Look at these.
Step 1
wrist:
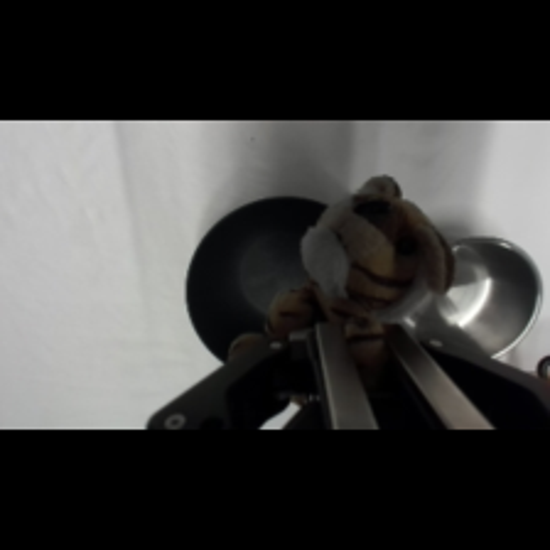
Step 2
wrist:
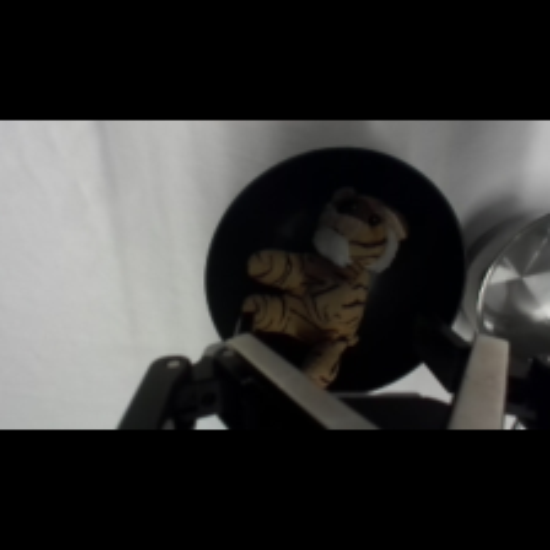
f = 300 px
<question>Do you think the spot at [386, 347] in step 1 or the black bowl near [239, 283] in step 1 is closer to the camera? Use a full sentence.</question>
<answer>Of the spot at [386, 347] in step 1 and the black bowl near [239, 283] in step 1, the lower depth value goes to the spot at [386, 347] in step 1.</answer>
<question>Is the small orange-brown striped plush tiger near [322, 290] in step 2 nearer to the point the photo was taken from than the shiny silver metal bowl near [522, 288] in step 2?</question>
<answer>Yes.</answer>
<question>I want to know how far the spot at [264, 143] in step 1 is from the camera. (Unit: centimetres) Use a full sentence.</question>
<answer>The z-distance from the camera to the spot at [264, 143] in step 1 is 28.6 centimeters.</answer>
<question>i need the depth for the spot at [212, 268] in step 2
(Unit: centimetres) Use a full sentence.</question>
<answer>In camera coordinates, the spot at [212, 268] in step 2 has a depth of 20.4 centimeters.</answer>
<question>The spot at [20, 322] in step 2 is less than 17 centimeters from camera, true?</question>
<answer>No.</answer>
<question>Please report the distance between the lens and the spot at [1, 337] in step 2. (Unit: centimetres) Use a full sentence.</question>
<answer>Along the camera's viewing axis, the spot at [1, 337] in step 2 is 29.2 centimeters out.</answer>
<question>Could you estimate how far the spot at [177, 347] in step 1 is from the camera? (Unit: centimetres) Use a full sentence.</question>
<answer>Looking through the camera, the spot at [177, 347] in step 1 is about 35.6 centimeters away.</answer>
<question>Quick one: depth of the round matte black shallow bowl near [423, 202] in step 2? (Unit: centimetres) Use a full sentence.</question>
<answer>The round matte black shallow bowl near [423, 202] in step 2 lies at roughly 19.7 centimeters from the camera.</answer>
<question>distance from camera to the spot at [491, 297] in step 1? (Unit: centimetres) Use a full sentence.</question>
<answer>In camera coordinates, the spot at [491, 297] in step 1 has a depth of 31.5 centimeters.</answer>
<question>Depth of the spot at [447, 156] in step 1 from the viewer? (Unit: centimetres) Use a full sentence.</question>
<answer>Measured from the camera, the spot at [447, 156] in step 1 is 28.9 centimeters away.</answer>
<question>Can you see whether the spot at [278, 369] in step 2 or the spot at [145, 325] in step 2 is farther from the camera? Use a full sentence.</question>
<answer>Of the spot at [278, 369] in step 2 and the spot at [145, 325] in step 2, the one sitting further away is the spot at [145, 325] in step 2.</answer>
